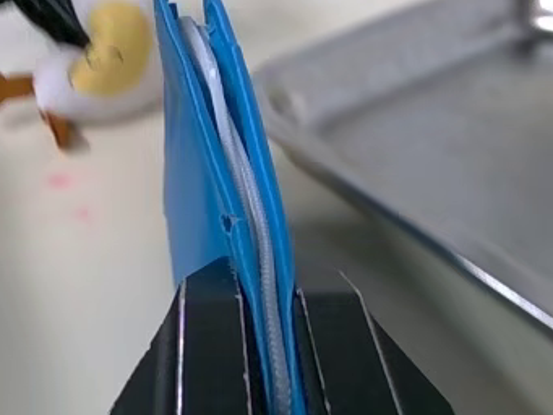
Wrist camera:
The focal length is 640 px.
Operator: Is the point at <471, 34> further away from the camera than the point at <2, 180>? (yes/no)
Robot: Yes.
Operator: Find the real distance, not the image one, between the point at <471, 34> and the point at <2, 211>.
Robot: Roughly 9.3 in.
Operator: Distance from camera: which is greater, the point at <51, 15> or the point at <210, 357>?
Robot: The point at <51, 15> is farther.
